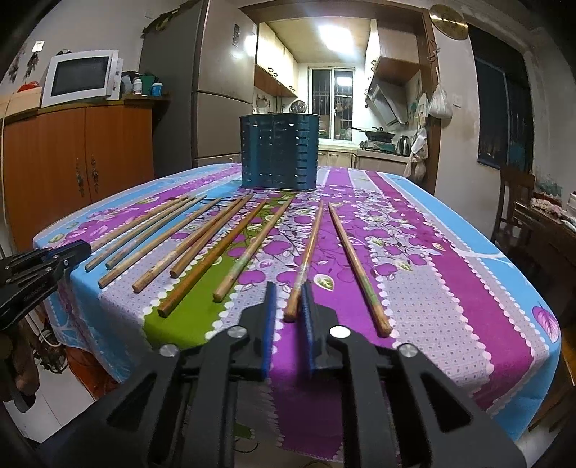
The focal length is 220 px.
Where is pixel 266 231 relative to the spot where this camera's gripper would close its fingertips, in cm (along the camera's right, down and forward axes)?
(-2.3, -4.3, 8.9)

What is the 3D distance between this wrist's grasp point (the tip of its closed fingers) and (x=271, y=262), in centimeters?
5.0

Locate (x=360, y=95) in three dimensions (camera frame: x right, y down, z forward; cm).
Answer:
(118.5, -236.8, 297.2)

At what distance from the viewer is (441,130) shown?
1.13 m

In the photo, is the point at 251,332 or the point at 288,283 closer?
the point at 251,332

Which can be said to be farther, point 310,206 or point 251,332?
point 310,206

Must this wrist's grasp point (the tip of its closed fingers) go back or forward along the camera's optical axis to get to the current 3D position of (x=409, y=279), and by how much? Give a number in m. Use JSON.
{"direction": "forward", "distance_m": 0.021}

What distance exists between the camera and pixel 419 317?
0.11m

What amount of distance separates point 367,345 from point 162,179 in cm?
69.2

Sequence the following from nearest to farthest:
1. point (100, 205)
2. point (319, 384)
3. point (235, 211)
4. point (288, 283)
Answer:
point (319, 384)
point (288, 283)
point (235, 211)
point (100, 205)

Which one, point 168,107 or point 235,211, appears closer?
point 235,211

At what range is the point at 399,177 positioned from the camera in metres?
0.67

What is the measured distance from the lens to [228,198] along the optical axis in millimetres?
353

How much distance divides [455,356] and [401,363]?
0.06 metres

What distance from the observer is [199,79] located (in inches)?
32.03

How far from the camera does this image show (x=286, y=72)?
2431 mm

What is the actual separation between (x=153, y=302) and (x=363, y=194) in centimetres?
37.2

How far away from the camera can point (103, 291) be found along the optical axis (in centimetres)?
12.2

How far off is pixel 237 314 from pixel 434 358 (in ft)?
0.37

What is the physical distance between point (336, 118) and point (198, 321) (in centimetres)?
391.9

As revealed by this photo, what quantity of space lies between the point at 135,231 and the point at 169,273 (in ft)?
0.39

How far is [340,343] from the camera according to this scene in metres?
0.07

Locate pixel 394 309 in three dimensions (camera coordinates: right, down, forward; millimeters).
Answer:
(66, 44, 122)

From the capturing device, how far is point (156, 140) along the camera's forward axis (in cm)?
101.8

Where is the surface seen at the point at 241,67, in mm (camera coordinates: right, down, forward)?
(-302, -1091, 1073)

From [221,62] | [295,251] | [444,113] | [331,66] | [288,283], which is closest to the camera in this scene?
[288,283]

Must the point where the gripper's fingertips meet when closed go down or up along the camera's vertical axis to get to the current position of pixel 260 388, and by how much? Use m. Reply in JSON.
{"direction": "down", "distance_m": 0.033}
